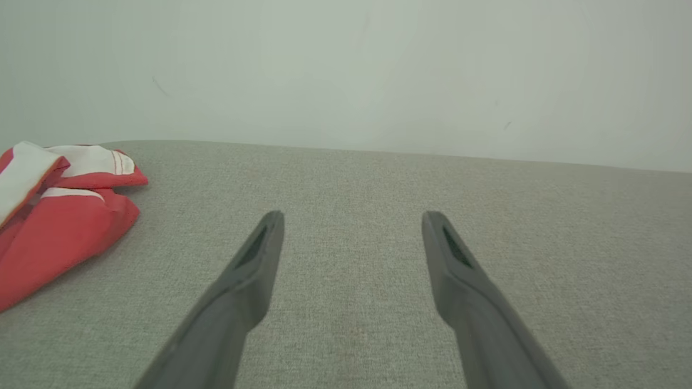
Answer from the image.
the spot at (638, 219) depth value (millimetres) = 326
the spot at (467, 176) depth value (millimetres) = 375
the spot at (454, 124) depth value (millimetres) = 569
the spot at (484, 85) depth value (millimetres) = 538
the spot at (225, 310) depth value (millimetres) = 73
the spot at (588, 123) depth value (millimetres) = 576
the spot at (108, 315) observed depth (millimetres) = 201
